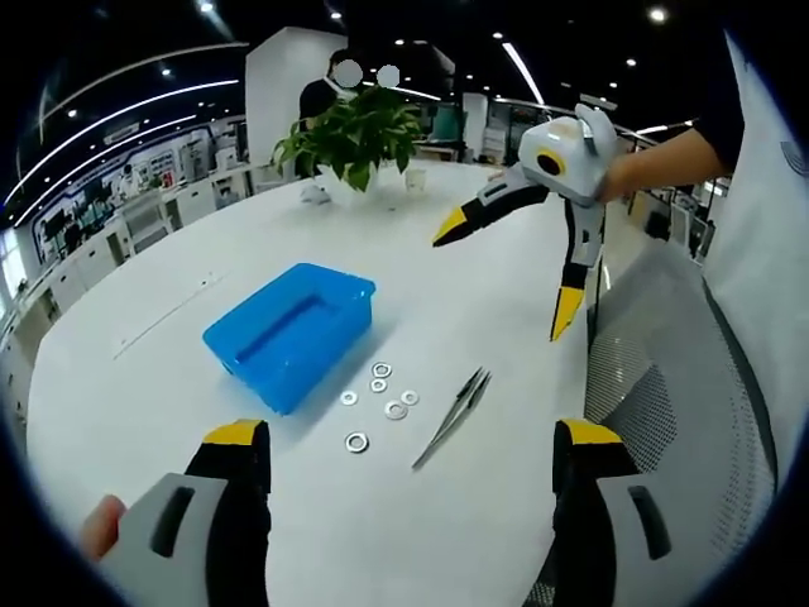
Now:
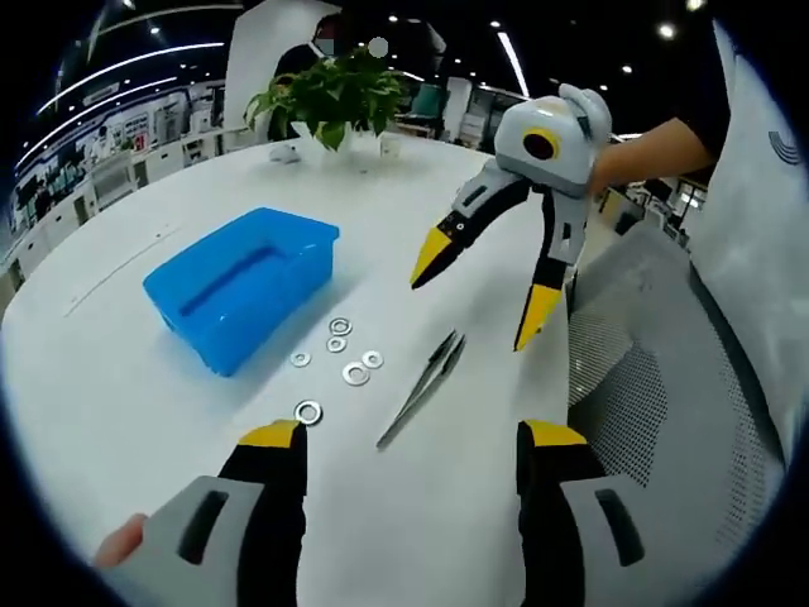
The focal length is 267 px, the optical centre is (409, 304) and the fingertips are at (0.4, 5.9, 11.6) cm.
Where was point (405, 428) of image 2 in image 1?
[437, 453]
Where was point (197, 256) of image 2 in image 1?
[250, 309]
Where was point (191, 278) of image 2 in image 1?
[246, 329]
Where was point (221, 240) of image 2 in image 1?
[271, 295]
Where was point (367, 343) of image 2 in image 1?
[404, 383]
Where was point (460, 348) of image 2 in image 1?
[485, 383]
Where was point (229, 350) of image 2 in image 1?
[288, 393]
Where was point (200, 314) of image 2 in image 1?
[258, 360]
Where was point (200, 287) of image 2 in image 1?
[254, 336]
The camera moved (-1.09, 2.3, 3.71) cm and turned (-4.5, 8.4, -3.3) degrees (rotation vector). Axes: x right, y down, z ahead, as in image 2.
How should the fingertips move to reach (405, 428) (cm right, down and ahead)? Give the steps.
In image 1: (437, 453)
Lens distortion: too large to triangulate
Depth by eye ≈ 16.3 cm
Right of the camera ≈ -0.2 cm
Down from the camera ≈ 8.2 cm
From the fingertips = (right, down, depth) - fingertips = (-0.2, 8.2, 16.3) - (0.4, 5.9, 11.6) = (-0.6, 2.3, 4.7) cm
Would the fingertips close on that exact spot? no
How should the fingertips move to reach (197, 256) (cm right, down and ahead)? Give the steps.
In image 1: (250, 309)
Lens distortion: too large to triangulate
Depth by eye ≈ 19.9 cm
Right of the camera ≈ -20.8 cm
Down from the camera ≈ -4.8 cm
From the fingertips = (right, down, depth) - fingertips = (-20.8, -4.8, 19.9) - (0.4, 5.9, 11.6) = (-21.2, -10.7, 8.3) cm
Would the fingertips close on that exact spot? no
